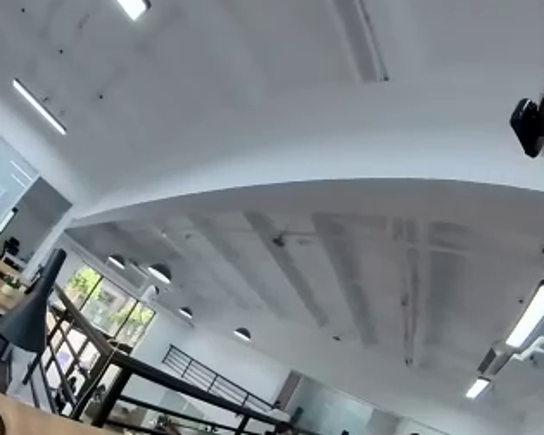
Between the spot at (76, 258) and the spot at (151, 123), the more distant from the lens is the spot at (76, 258).
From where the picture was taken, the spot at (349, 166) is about 4.1 ft away.
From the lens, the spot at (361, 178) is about 3.7 ft away.
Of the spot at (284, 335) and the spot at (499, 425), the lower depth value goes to the spot at (499, 425).
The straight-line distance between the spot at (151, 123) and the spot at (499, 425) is 27.4 ft.
